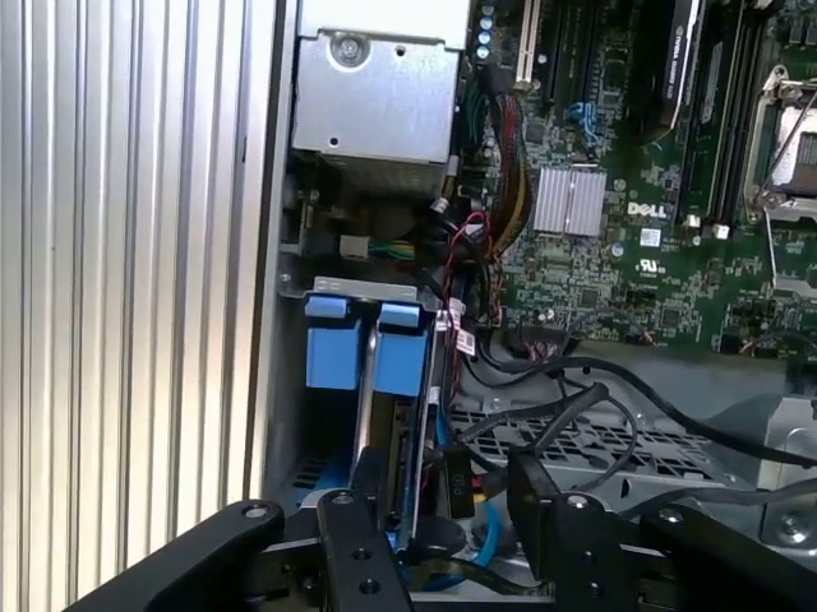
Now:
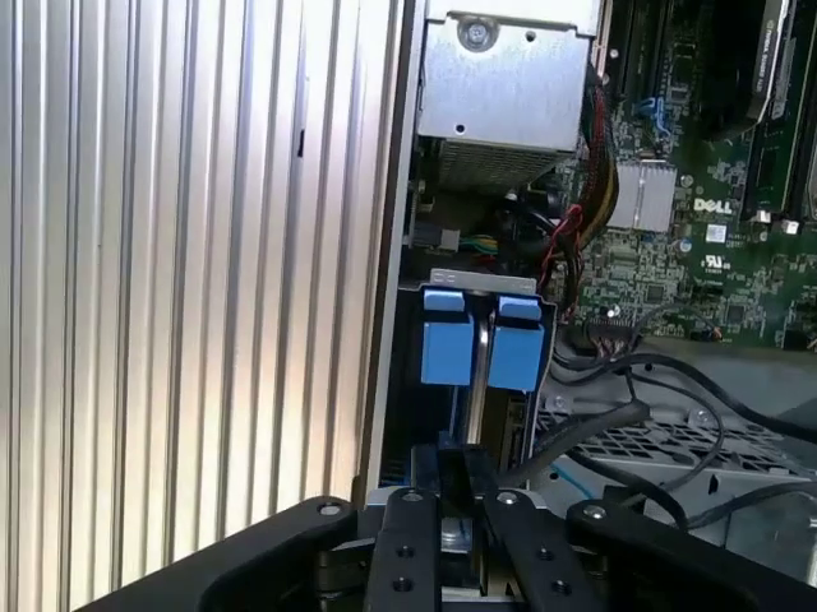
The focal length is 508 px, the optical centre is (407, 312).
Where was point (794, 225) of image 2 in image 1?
[725, 229]
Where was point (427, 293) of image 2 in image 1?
[311, 300]
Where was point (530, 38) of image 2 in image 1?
[400, 53]
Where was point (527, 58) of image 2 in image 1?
[397, 72]
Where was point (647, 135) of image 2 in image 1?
[580, 140]
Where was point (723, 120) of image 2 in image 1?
[642, 125]
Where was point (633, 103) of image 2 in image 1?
[565, 108]
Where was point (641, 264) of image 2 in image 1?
[575, 268]
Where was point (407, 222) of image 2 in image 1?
[295, 231]
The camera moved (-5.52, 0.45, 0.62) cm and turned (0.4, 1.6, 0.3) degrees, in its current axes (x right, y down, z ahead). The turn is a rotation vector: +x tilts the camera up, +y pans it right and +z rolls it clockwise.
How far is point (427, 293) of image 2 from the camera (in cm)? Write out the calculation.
Same point in image 1: (311, 300)
Lens distortion: small
Corrected for the turn = (311, 300) rotated by (-0.4, -1.6, -0.3) degrees = (296, 304)
Shift in x = 296 - 427 = -131 px
Pixels from centre = 296 - 407 = -111 px
Depth = (focal length * move right - pixels from centre * move ahead) / shift = (508 * (-5.52) - (-111) * 0.62) / (-131) = (-2804.16 - (-68.82)) / (-131) = -2735.34 / (-131) = 20.9 cm
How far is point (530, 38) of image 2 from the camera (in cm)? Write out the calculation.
Same point in image 1: (400, 53)
Lens distortion: small
Corrected for the turn = (400, 53) rotated by (-0.4, -1.6, -0.3) degrees = (385, 57)
Shift in x = 385 - 530 = -145 px
Pixels from centre = 385 - 407 = -22 px
Depth = (focal length * move right - pixels from centre * move ahead) / shift = (508 * (-5.52) - (-22) * 0.62) / (-145) = (-2804.16 - (-13.64)) / (-145) = -2790.52 / (-145) = 19.2 cm
